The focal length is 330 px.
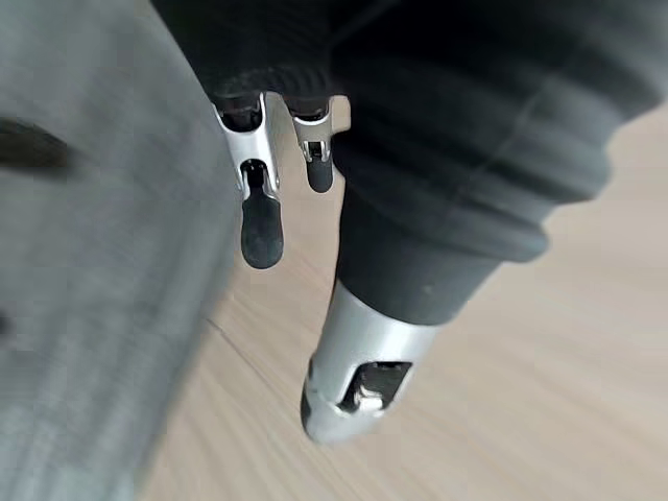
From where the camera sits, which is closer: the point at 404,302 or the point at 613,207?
the point at 404,302

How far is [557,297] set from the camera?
267 millimetres

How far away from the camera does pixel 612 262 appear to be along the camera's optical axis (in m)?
0.249

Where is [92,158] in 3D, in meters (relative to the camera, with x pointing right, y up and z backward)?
(-0.410, 0.180, -0.536)

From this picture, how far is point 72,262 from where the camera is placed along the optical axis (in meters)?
0.557

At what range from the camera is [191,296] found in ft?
2.321

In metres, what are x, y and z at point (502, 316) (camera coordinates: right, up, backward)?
(0.141, -0.043, -0.291)

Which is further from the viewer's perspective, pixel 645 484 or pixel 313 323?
pixel 313 323

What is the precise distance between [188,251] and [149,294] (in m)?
0.113

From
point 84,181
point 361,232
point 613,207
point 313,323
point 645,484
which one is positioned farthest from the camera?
point 84,181

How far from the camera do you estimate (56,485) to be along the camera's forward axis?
2.061ft

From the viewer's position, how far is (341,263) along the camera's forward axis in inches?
2.59

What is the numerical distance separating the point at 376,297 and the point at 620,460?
267 mm

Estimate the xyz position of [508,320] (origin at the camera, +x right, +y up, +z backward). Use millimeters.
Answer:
(145, -46, -287)

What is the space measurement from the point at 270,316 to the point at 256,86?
1.502ft

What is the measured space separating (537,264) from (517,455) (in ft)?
0.507

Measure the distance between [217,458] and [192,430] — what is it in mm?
98

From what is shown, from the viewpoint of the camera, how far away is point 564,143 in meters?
0.047

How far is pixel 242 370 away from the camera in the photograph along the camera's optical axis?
524 millimetres

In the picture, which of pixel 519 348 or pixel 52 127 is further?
pixel 52 127

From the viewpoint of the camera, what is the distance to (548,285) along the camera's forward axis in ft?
0.897

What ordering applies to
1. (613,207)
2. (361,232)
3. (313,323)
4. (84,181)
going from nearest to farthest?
(361,232) < (613,207) < (313,323) < (84,181)

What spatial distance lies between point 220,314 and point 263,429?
0.246 m
